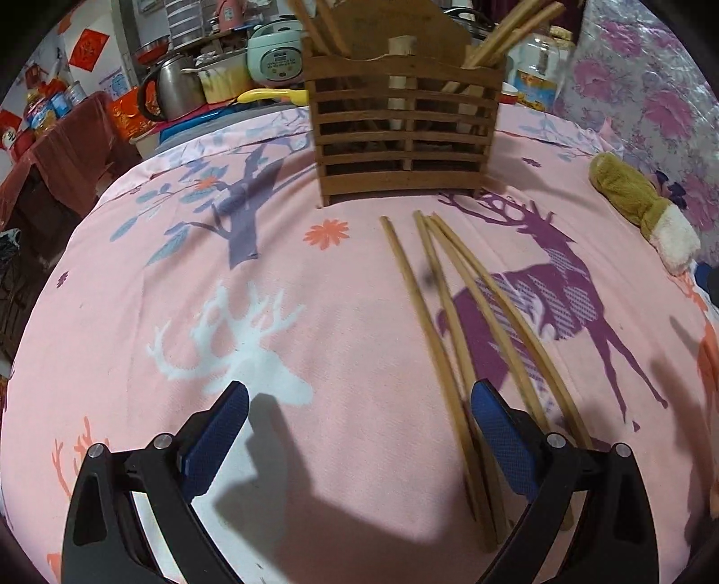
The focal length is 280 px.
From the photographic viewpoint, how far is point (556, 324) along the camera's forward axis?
0.14 metres

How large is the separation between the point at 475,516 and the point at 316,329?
0.393ft

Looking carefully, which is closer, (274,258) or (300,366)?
(300,366)

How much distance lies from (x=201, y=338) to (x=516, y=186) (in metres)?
0.29

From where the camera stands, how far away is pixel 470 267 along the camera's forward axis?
0.538 feet

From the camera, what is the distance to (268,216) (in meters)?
0.20

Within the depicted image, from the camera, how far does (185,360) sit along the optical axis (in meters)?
0.13

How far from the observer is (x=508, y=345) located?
0.425 feet

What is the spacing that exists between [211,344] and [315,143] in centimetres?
14.8

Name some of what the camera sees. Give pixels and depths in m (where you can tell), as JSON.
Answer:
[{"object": "slatted wooden utensil holder", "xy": [404, 139], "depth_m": 0.174}, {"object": "kettle", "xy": [170, 90]}]

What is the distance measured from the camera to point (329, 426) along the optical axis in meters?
0.11

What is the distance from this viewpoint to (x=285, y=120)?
1.086 ft

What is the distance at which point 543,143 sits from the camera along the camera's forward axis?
31.9cm

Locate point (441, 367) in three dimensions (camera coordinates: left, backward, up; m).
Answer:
(-0.038, -0.127, -0.029)

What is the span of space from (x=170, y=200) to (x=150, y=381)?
0.693 feet

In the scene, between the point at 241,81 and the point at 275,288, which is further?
the point at 241,81

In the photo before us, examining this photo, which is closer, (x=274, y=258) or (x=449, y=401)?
(x=449, y=401)

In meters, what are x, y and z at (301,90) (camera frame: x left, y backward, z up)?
(0.114, -0.402, 0.414)
